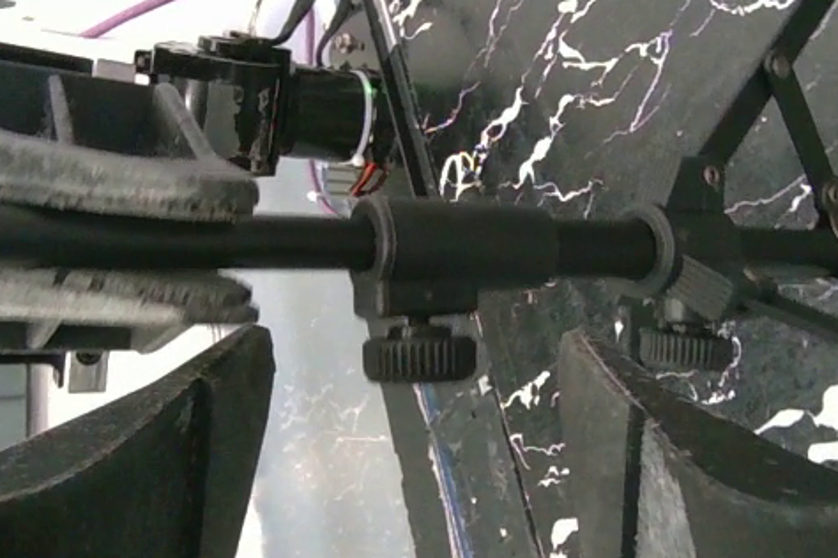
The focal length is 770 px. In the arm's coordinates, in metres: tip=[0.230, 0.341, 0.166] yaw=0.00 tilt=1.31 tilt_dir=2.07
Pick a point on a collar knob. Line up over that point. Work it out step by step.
Collar knob: at (419, 346)
Where the gripper would land: (411, 340)
Error right in the picture ≈ 0.009 m
Error up in the picture ≈ -0.002 m
Picture right, in the arm's axes = (cos(yaw), sin(yaw)) = (cos(0.00), sin(0.00)) = (1.000, 0.000)
Picture up, in the arm's axes = (-sin(yaw), cos(yaw)) = (0.000, 1.000)
Move = error right × picture right + error up × picture up = 0.009 × (1.000, 0.000) + (-0.002) × (0.000, 1.000) = (0.009, -0.002) m
Goal = tip + move = (0.230, 0.341) + (0.009, -0.002) = (0.239, 0.339) m
Distance to move = √(0.009² + (-0.002)²) = 0.009 m
Lined up before the move (within 0.02 m)? 0.009 < 0.02, so yes
